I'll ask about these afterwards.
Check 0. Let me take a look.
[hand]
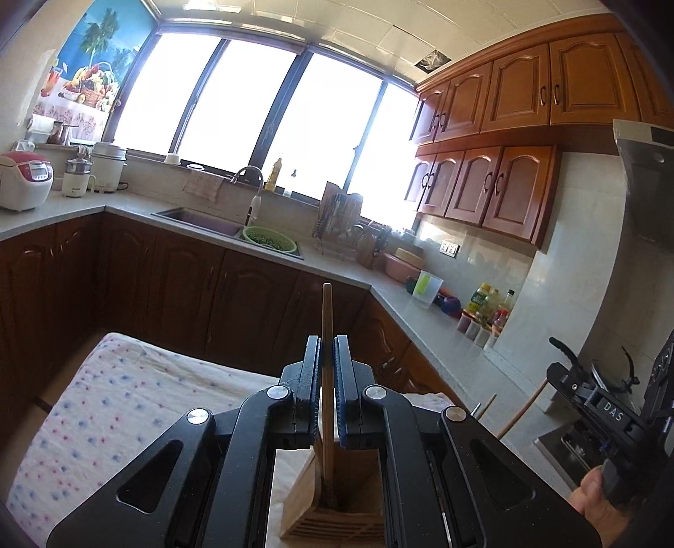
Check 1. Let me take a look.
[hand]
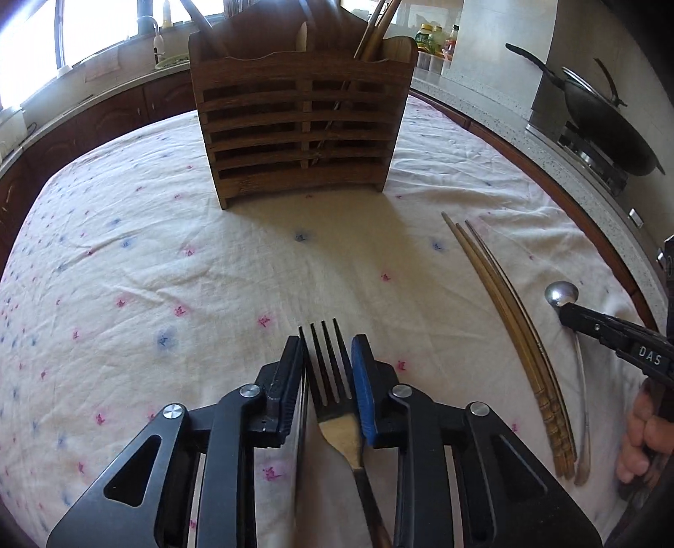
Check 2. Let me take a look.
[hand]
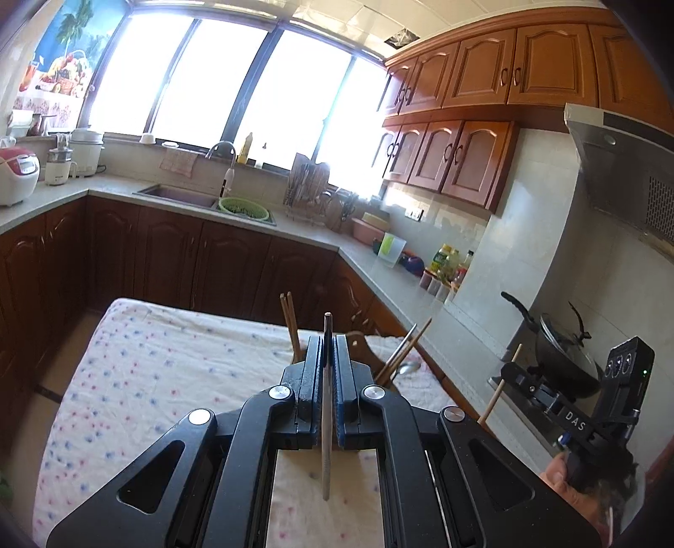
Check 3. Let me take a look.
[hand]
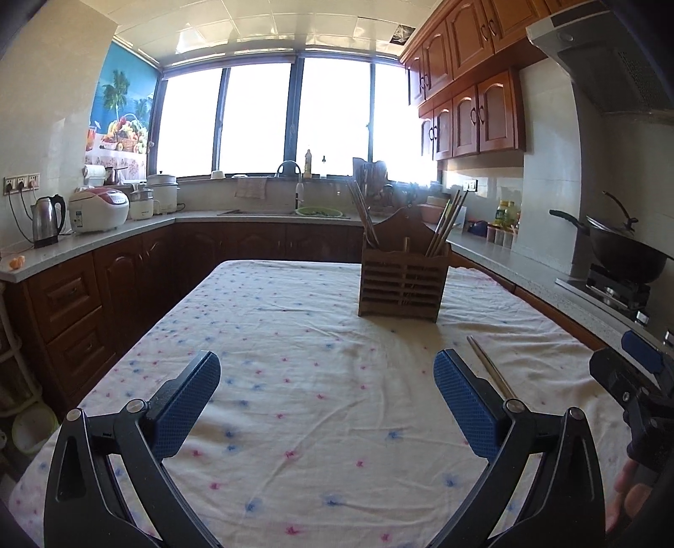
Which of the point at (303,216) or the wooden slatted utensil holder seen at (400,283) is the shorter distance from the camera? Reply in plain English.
Between the point at (303,216) and the wooden slatted utensil holder seen at (400,283), the one closer to the camera is the wooden slatted utensil holder seen at (400,283).
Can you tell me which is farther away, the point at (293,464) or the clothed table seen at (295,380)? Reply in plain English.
Comparing how far the point at (293,464) and the clothed table seen at (295,380) are from the camera, the farther is the clothed table seen at (295,380).
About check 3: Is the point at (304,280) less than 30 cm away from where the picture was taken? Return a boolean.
false
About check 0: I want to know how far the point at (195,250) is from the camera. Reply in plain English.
The z-distance from the camera to the point at (195,250) is 107.8 cm.
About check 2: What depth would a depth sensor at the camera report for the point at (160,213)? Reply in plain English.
The camera is separated from the point at (160,213) by 105.2 cm.
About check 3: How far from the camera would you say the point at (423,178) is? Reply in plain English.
The point at (423,178) sits 201.9 cm from the camera.
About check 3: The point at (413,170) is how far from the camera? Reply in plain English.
Seen from the camera, the point at (413,170) lies at a depth of 202.3 cm.
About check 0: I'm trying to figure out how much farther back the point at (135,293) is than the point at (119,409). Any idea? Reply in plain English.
Along the optical axis, the point at (135,293) is offset behind the point at (119,409) by 83.3 cm.
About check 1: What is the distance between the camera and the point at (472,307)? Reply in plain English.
The point at (472,307) appears at a camera distance of 15.1 cm.
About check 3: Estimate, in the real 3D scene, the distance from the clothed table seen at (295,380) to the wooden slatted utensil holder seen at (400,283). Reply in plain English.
distance from the clothed table seen at (295,380) to the wooden slatted utensil holder seen at (400,283) is roughly 23.4 cm
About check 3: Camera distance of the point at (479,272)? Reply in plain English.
The distance between the lens and the point at (479,272) is 72.6 cm.
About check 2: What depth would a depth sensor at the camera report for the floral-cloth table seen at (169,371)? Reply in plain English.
The range from the camera to the floral-cloth table seen at (169,371) is 35.9 cm.
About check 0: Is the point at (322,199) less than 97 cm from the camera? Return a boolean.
false
